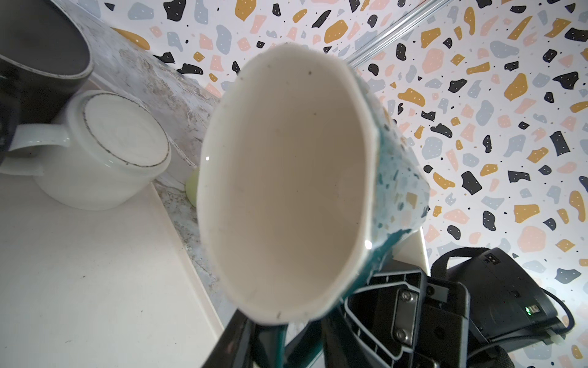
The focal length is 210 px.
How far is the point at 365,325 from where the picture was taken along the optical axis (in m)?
0.133

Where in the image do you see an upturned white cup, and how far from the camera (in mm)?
(104, 149), 157 mm

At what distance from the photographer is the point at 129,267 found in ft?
0.701

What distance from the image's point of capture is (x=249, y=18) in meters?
0.419

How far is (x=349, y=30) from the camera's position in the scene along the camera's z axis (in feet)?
1.792

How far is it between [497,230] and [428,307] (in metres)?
0.591

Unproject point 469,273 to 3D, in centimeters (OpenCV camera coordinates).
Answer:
(15.4, 6.5, 17.7)

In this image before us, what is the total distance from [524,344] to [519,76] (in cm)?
65.1

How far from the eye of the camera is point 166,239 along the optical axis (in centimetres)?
26.1

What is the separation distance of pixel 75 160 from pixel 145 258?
0.118 meters

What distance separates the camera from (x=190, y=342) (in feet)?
0.783

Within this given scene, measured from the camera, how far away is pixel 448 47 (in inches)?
22.32

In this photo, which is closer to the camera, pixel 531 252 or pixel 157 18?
pixel 157 18

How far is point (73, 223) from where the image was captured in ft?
0.618

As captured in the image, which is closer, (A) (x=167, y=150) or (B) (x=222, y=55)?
(A) (x=167, y=150)

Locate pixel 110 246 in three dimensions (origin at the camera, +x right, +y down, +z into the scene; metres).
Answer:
(-0.181, 0.051, 0.207)

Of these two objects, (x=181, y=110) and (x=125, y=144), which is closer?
(x=125, y=144)

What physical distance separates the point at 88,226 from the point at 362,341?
0.827 ft
